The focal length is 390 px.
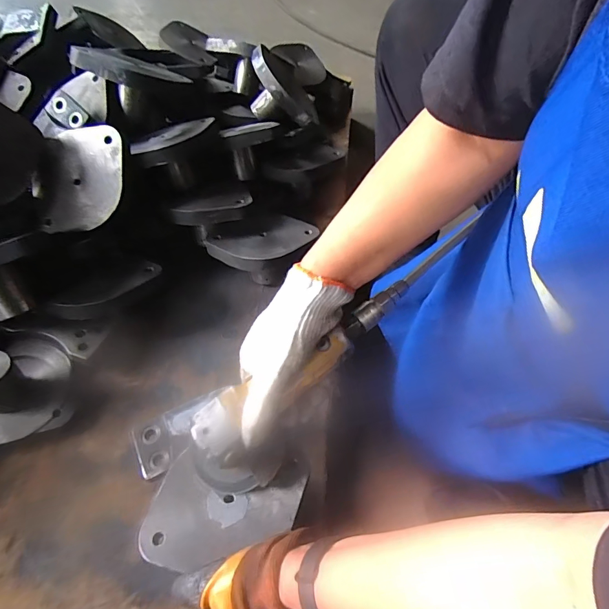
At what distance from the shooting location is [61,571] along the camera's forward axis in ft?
1.32

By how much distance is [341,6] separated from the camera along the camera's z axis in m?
1.47

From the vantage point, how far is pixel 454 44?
0.831 ft

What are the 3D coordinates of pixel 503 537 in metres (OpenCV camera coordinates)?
(0.113, 0.133, 0.223)

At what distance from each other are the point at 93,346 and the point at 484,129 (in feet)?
1.66

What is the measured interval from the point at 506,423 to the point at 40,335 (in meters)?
0.58

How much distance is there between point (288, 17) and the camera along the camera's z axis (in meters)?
1.39

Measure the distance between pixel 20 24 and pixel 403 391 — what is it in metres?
0.81

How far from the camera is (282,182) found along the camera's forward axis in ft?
2.26

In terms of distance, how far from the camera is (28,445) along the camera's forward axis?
469mm

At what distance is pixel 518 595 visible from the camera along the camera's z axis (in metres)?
0.20

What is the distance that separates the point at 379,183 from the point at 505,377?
224mm

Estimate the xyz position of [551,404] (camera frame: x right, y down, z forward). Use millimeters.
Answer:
(214, 86, 338)

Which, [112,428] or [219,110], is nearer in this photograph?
[112,428]

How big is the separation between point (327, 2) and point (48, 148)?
1364 mm

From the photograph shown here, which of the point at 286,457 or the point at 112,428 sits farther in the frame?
the point at 112,428

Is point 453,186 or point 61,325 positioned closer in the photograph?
point 453,186

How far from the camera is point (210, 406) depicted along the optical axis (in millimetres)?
349

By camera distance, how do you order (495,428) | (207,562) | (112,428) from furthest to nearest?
(112,428) > (495,428) > (207,562)

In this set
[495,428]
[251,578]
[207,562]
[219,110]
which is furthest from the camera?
[219,110]

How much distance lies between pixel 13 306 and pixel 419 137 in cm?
49.5

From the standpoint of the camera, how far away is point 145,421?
0.51m

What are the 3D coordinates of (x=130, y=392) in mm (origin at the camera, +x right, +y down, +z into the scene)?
(-239, 121, 535)
